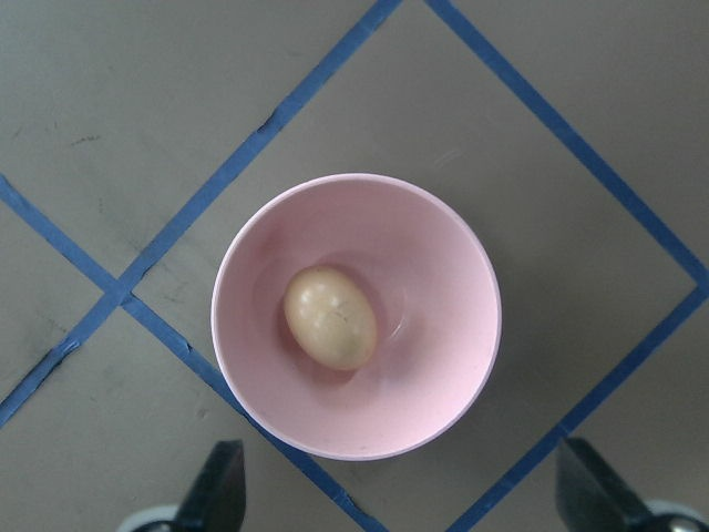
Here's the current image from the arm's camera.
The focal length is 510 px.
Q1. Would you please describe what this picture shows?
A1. A pink bowl holding a pale, egg-shaped object sits on a grey surface marked with lines of blue tape, with dark gripper parts visible at the bottom edge.

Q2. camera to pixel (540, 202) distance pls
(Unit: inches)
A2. 11.4 inches

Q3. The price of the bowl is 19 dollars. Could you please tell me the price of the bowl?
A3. 19 dollars

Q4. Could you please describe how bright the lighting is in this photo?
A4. The lighting is fairly dim and soft.

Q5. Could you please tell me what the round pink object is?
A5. It is a bowl.

